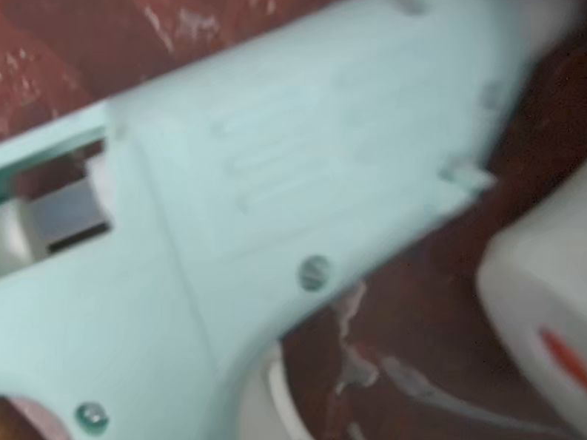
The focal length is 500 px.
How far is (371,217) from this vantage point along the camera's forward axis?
0.07m

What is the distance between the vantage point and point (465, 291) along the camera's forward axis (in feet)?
0.35

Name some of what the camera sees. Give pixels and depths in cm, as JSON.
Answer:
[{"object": "mint glue gun", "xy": [167, 256], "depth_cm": 6.9}]

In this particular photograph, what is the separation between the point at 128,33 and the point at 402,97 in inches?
2.16

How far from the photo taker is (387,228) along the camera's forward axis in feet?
0.25

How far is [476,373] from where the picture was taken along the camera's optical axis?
106 mm

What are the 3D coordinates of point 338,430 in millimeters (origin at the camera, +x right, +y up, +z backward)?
(8, -40, -103)

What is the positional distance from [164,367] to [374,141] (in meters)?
0.04

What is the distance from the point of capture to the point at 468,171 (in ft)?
0.26

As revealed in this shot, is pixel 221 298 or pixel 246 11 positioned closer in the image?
pixel 221 298

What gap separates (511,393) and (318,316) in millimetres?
39

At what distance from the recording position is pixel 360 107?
0.249 feet

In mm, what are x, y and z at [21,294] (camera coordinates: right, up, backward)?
(-40, -10, -66)

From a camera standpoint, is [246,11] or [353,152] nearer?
[353,152]

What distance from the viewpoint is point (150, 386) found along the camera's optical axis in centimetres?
6.8

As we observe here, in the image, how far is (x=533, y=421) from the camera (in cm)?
10.8

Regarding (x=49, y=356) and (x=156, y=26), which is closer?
(x=49, y=356)

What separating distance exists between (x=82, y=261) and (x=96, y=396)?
1.9 cm
